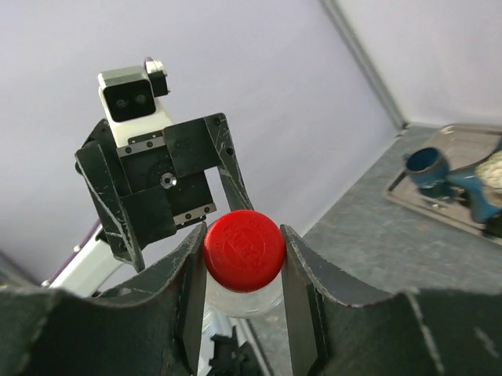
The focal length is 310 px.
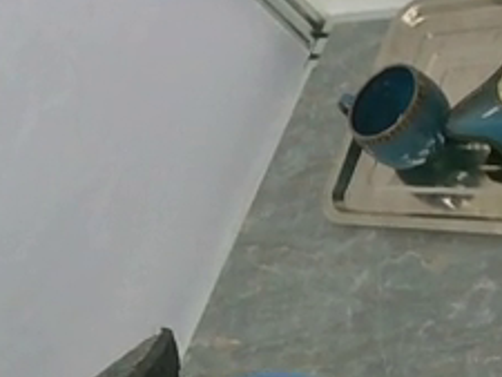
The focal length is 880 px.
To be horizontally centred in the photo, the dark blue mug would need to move left.
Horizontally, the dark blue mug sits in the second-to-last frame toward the right.
